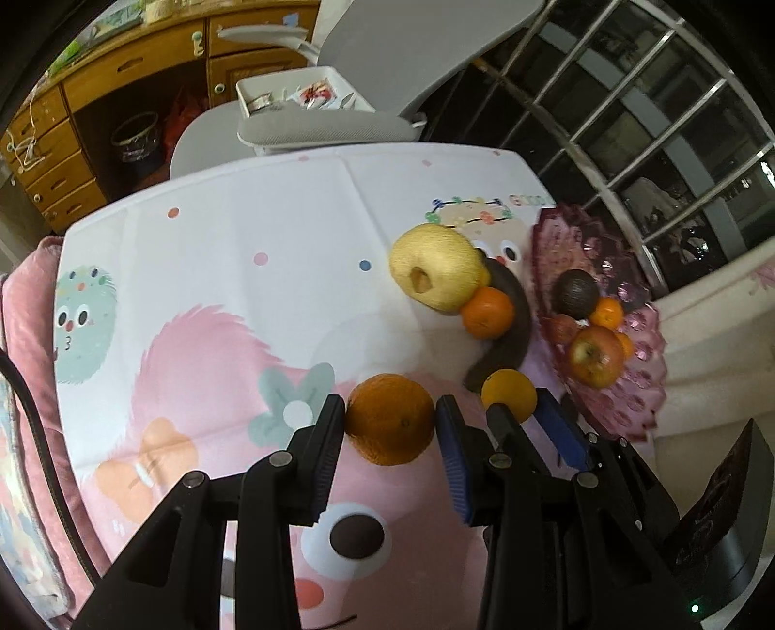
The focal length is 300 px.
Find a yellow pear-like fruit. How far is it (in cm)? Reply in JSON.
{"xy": [437, 267], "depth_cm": 20.4}
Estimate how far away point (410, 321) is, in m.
0.252
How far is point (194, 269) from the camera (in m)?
0.212
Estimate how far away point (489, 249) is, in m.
0.309
